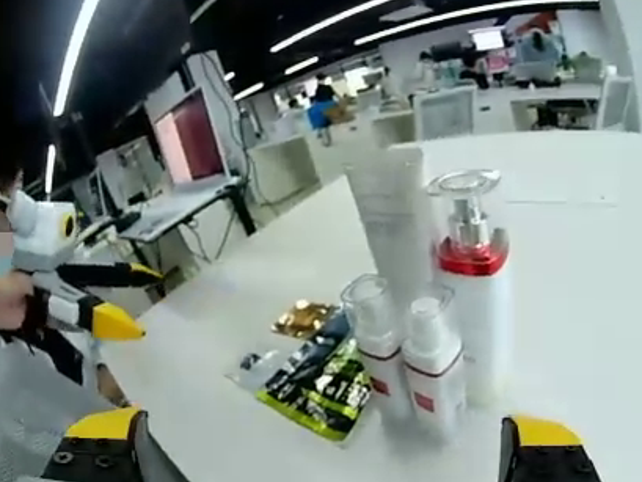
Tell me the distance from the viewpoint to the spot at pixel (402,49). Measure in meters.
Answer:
Looks like 4.627 meters.
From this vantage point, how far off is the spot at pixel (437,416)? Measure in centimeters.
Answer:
Around 17.8 centimeters.
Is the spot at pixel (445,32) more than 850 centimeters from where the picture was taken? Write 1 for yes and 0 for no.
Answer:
0
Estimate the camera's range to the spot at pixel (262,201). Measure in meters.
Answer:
Estimated at 3.735 meters.
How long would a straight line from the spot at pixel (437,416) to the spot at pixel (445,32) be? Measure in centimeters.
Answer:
~560.1 centimeters
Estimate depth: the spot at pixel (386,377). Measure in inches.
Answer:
Roughly 7.6 inches from the viewpoint.
